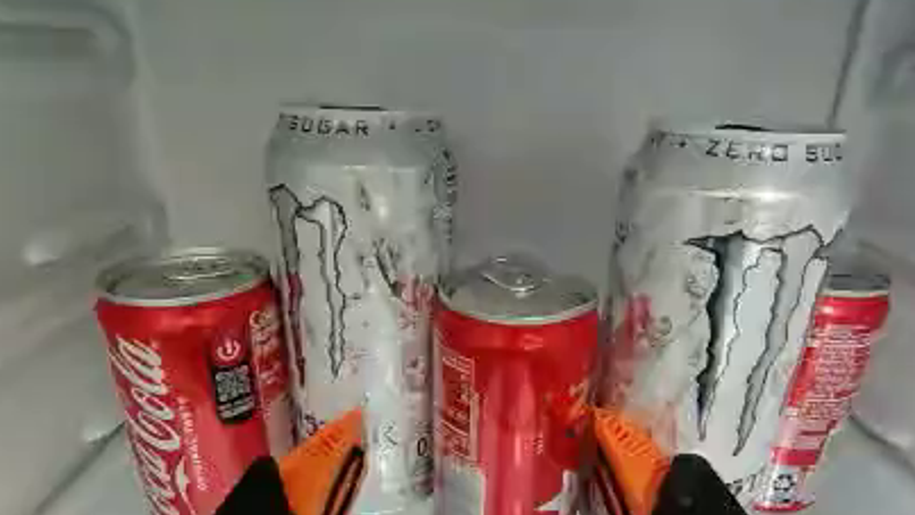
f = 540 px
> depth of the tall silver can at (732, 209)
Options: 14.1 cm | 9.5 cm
14.1 cm
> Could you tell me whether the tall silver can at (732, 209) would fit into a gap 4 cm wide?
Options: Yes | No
No
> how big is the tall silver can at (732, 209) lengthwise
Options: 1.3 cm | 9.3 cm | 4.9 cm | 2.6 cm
9.3 cm
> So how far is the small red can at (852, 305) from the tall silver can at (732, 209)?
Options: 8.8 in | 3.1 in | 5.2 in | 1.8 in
3.1 in
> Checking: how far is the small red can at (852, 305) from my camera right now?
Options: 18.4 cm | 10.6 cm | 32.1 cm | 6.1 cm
18.4 cm
